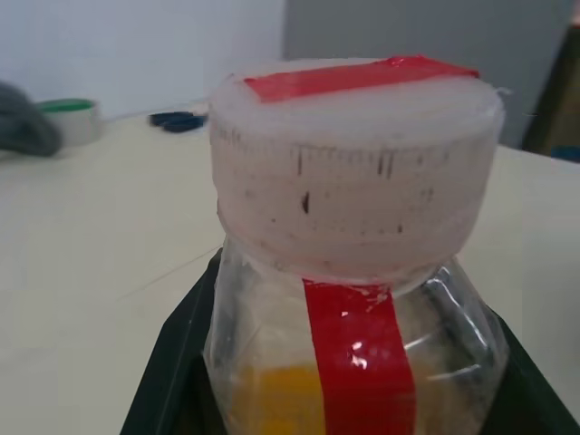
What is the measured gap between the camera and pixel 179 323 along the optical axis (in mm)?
69

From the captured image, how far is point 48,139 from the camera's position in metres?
0.465

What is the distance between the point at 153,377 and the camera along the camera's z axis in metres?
0.060

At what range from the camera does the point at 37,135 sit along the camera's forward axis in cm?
45.7

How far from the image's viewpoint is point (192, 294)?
0.242 feet

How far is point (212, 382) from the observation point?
6.4cm

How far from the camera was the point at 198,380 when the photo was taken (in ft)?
0.207

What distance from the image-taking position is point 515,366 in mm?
64

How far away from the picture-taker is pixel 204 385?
64 mm
